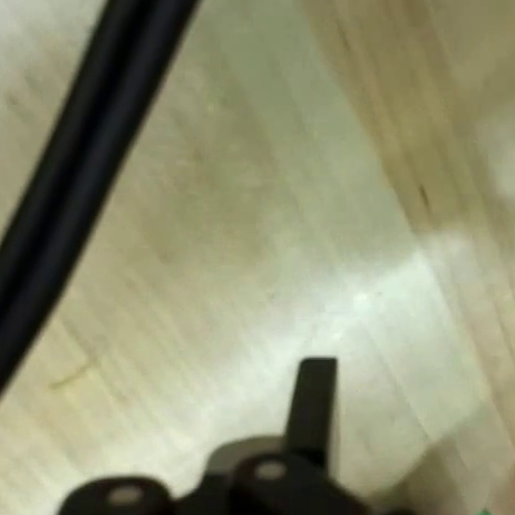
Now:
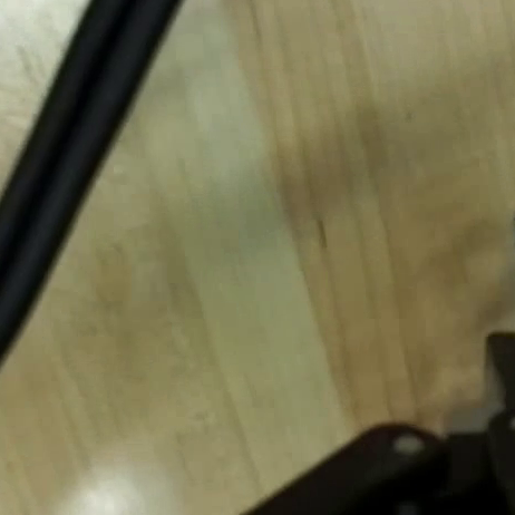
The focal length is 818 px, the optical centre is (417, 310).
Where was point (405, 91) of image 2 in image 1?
[479, 61]
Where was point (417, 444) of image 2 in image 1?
on the gripper
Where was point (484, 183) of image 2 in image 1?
out of view
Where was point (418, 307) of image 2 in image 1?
out of view
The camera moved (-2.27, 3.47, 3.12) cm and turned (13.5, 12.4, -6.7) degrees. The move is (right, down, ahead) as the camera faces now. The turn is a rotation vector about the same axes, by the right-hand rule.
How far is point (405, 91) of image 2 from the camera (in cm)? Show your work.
Match in image 1: (479, 61)
Lens distortion: small
Without the rotation = (479, 61) rotated by (-13.5, -12.4, 6.7) degrees = (318, 259)
Shift in y = 259 - 91 = 168 px
Pixels from centre = 259 - 310 = -51 px
Depth = (focal length × move down - pixels from centre × move ahead) / shift = (818 × 3.47 - (-51) × 3.12) / 168 = (2838.46 - (-159.12)) / 168 = 2997.58 / 168 = 17.8 cm
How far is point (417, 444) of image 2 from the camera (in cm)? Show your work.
Match in image 1: it moves with the camera, so can't triangulate
Depth by eye ≈ 11.9 cm
